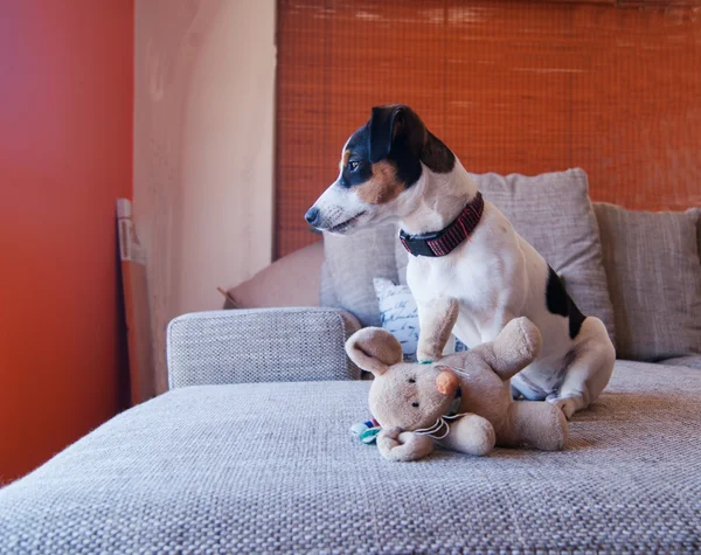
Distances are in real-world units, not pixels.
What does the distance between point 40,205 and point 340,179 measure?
1048 millimetres

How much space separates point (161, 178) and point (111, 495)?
2167 millimetres

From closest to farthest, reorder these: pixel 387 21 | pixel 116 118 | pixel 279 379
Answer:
1. pixel 279 379
2. pixel 116 118
3. pixel 387 21

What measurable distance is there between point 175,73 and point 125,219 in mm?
744

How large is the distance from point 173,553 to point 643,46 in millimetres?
3015

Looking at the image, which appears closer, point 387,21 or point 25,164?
point 25,164

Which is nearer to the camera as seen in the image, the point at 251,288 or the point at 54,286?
the point at 54,286

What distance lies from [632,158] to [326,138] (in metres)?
1.37

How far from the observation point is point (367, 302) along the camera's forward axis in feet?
6.12

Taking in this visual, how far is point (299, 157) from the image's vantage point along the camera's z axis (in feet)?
8.99

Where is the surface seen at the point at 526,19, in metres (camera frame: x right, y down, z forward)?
(0.78, -1.15, 2.82)

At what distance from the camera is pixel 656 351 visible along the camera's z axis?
74.7 inches

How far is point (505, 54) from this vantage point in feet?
9.21

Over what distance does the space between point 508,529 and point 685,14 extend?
301 centimetres

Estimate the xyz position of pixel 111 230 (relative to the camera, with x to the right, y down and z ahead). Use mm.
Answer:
(-863, -169, 2291)

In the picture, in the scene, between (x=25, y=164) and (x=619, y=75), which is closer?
(x=25, y=164)

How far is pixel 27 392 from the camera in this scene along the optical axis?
1.69 m

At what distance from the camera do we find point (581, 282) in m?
1.85

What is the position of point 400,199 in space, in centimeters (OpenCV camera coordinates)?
(8, -13, 107)

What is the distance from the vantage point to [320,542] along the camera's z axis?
1.82 feet

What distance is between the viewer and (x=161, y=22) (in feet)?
8.66

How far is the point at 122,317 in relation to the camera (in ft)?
7.72

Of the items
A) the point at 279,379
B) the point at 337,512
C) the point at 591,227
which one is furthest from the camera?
the point at 591,227
